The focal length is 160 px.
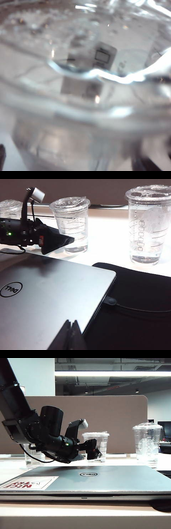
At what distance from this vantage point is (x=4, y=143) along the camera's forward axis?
14.3cm

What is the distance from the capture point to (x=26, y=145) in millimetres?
145

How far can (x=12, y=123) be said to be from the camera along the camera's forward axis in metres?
0.158

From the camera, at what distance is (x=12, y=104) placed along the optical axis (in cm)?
17.5

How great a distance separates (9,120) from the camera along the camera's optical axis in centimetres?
16.0

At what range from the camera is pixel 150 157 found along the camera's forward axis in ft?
0.508

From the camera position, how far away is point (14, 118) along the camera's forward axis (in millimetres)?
163

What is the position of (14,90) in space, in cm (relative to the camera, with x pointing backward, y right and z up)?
(-19.0, -8.4, -0.6)

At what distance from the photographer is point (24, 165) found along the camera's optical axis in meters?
0.133

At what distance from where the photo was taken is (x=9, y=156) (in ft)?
0.444
